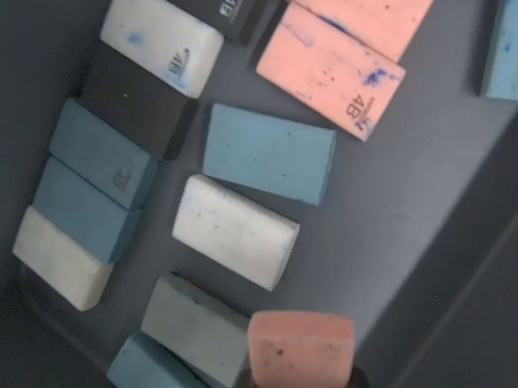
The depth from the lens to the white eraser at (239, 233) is 0.130 m.
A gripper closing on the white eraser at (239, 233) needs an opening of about 0.026 m.
